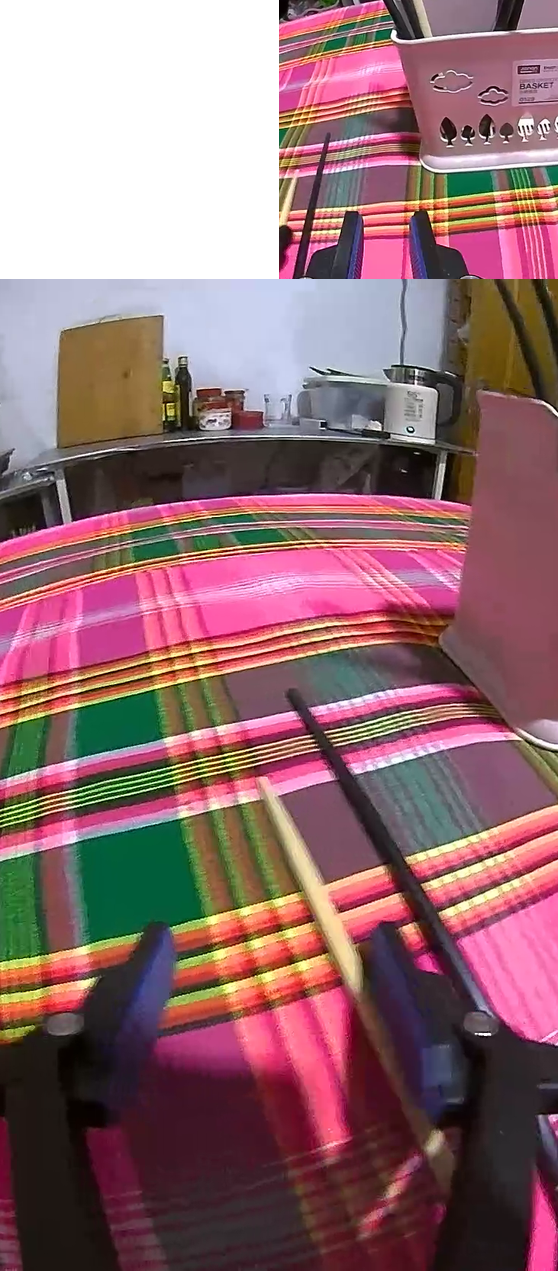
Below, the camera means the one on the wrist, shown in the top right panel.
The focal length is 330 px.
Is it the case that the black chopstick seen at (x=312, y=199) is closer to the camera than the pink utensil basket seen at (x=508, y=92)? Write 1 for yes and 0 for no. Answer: 0
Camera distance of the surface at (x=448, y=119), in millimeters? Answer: 227 millimeters
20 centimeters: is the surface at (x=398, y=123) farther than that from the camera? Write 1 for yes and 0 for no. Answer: 1
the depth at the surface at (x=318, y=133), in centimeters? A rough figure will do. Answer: 32 centimeters
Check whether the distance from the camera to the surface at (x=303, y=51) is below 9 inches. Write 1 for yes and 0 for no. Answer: 0
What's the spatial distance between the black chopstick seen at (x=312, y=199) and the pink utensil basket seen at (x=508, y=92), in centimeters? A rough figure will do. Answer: 17 centimeters
